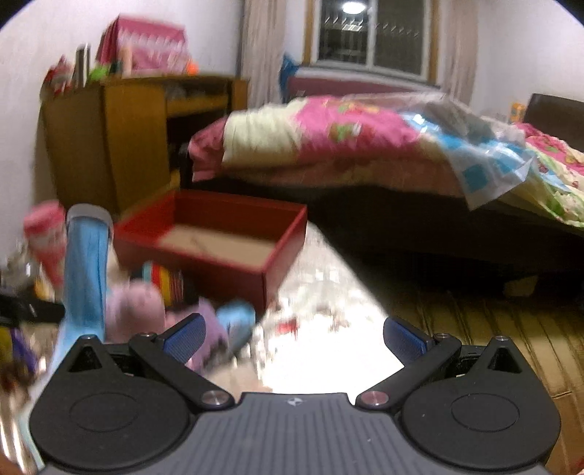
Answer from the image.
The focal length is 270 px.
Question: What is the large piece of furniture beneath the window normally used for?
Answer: It is a bed, which is normally used for sleeping and resting.

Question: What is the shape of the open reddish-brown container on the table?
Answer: Rectangular, like an open box

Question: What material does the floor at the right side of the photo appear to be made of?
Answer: The floor appears to be made of wood.

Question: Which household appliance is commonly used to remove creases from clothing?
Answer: A clothes iron

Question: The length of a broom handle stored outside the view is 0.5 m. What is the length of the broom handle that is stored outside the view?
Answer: The broom handle is 0.5 m long.

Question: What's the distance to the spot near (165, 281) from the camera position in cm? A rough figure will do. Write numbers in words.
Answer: thirty centimetres

